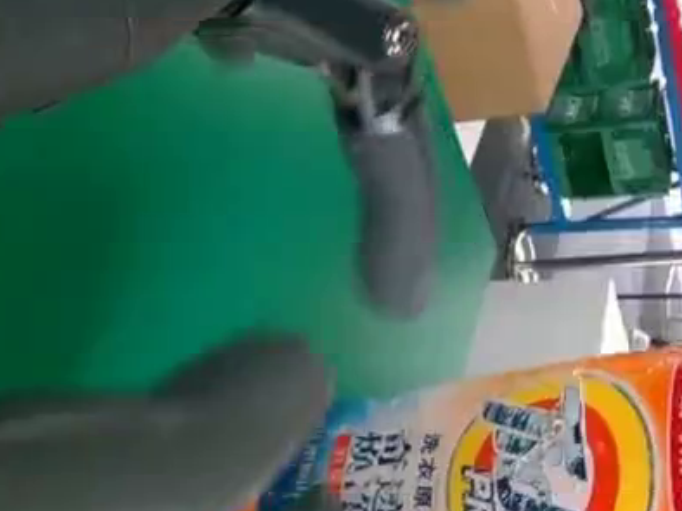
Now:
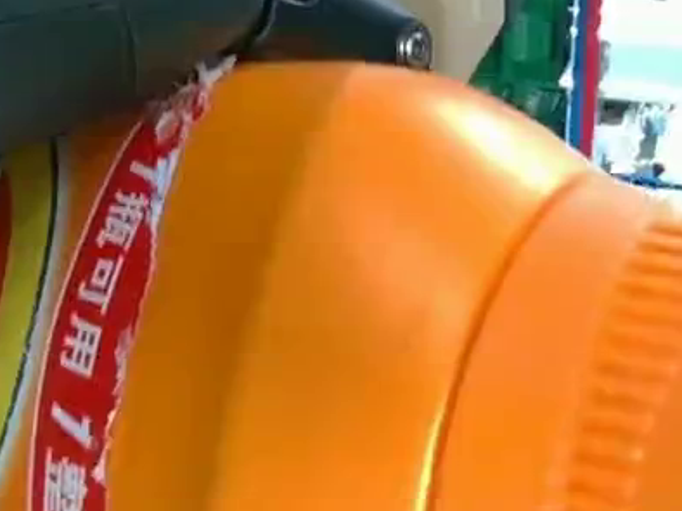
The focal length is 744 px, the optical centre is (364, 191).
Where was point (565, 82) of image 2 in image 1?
[656, 77]
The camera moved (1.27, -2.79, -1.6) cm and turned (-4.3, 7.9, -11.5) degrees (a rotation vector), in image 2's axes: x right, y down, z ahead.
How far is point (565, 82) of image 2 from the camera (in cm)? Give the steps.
In image 1: (656, 77)
Lens distortion: small
Corrected for the turn = (656, 77) rotated by (4.3, -7.9, 11.5) degrees = (568, 75)
Shift in y = 75 - 82 = -7 px, too small to triangulate
Depth ~ 284.8 cm
